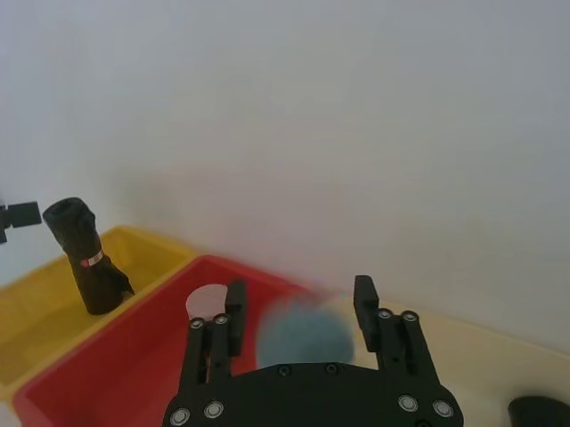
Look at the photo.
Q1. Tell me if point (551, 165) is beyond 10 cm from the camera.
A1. yes

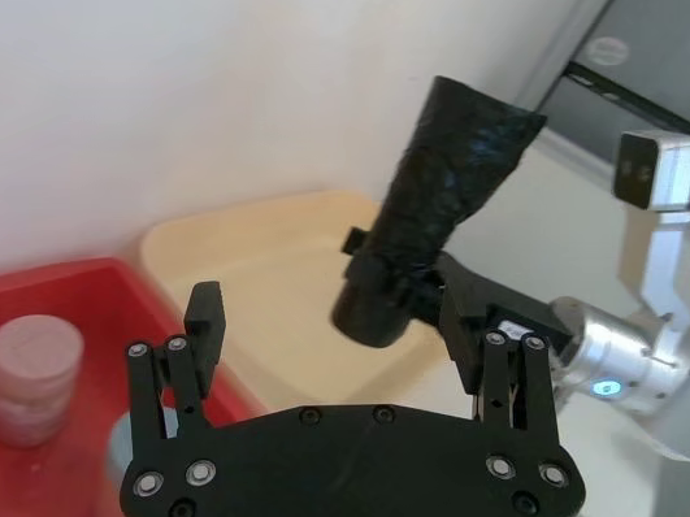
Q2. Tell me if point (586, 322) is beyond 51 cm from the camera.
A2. no

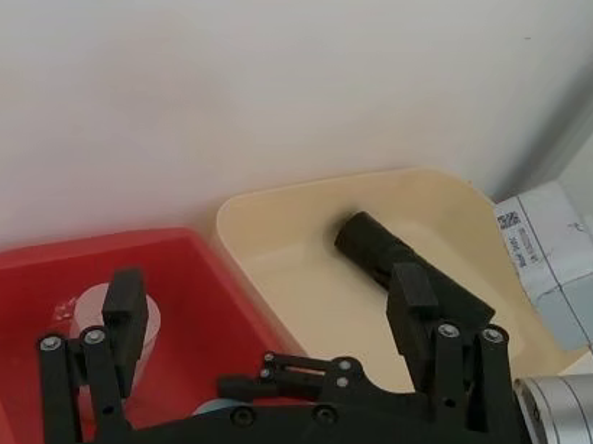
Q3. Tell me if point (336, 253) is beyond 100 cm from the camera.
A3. no

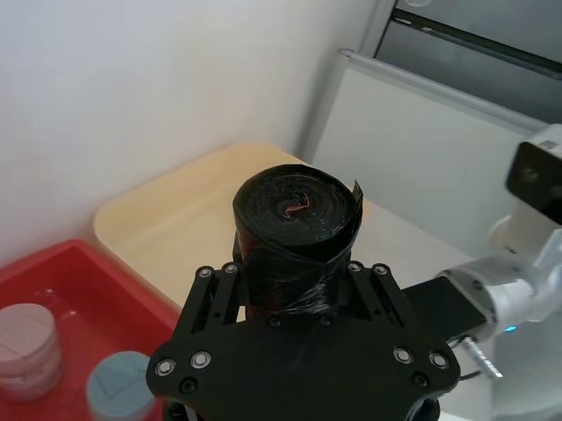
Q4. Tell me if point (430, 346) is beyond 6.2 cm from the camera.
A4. yes

